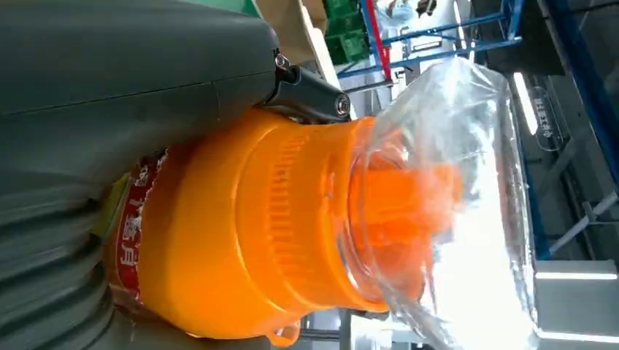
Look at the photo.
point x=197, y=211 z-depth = 11.6 centimeters
